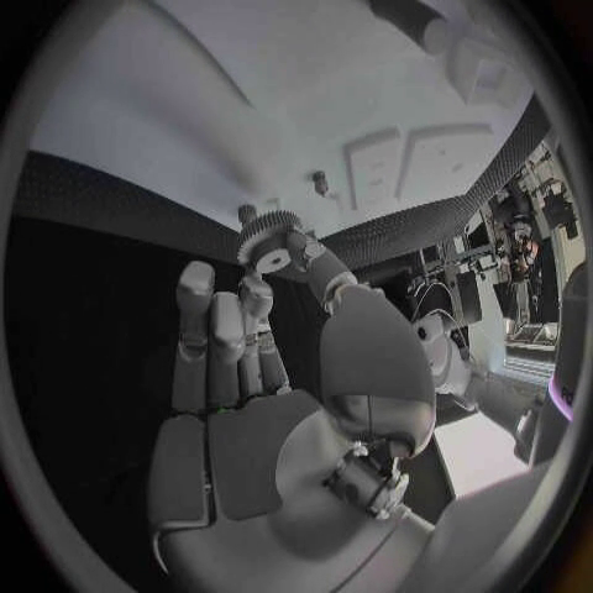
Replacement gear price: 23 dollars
Depth reading at the point at column 246, row 113? No need to be exact. Write numbers in words.
eighty-two millimetres
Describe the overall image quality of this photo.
Low resolution, with strong fisheye distortion.
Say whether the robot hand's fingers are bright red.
No, they're grey.
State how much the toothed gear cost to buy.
The photo can't show what the gear cost, so I can't tell.
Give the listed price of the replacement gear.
The replacement gear is listed at 23 dollars.
Guess how far the small gear at column 272, row 241 is from the lens. No need to be exact. Write numbers in words.
one hundred twenty-one millimetres
Are the camera and the spot at pixel column 177, row 148 more than 40 millimetres apart?
yes
